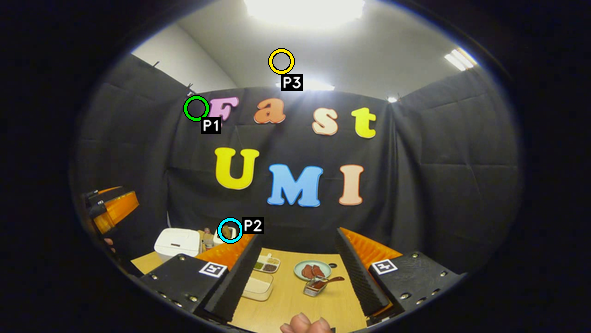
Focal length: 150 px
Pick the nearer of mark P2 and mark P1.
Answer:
When mark P2 and mark P1 are compared by distance to the camera, the closer is mark P2.
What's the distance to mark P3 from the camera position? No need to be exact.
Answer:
Looking through the camera, mark P3 is about 204 cm away.
